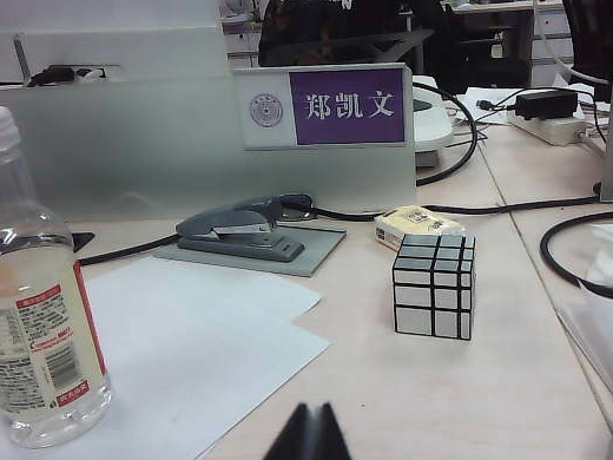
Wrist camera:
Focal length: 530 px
(1) Toward the plastic bottle at pixel 32,309 in the image: is the stapler at pixel 244,231 moved up or down?
Solution: down
(2) Assuming the gripper stays put, which way should the plastic bottle at pixel 32,309 be moved to align with it? Answer left or right.
Solution: right
(3) Answer farther or closer: relative to the camera, which way must the plastic bottle at pixel 32,309 move to reach the stapler at pixel 244,231?
Solution: farther
(4) Which side of the plastic bottle at pixel 32,309 is the stapler at pixel 244,231 on in the image, left or right?
Solution: right
